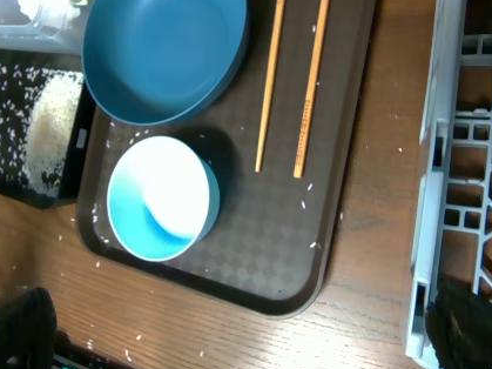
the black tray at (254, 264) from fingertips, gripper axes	right by 1.6 centimetres, down by 15.6 centimetres, forward by 22.7 centimetres
